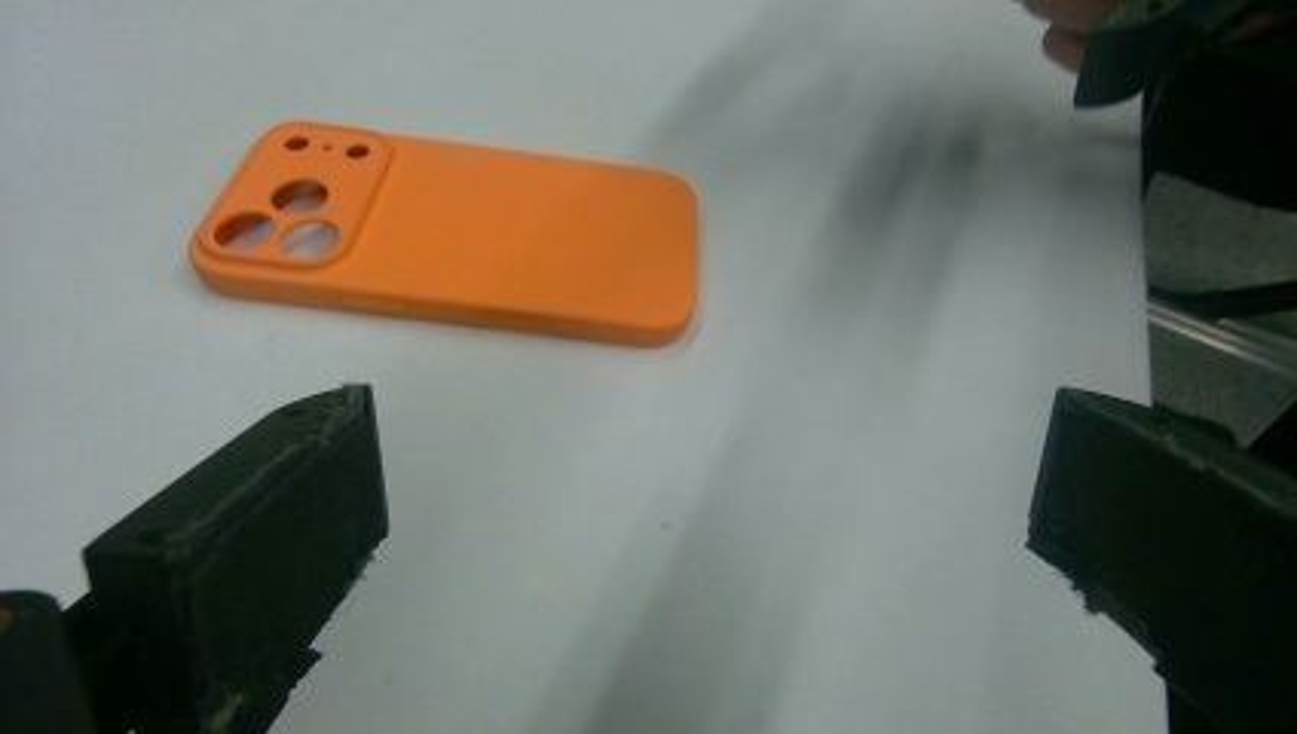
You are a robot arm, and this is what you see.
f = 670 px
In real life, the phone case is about 15.0 cm long.
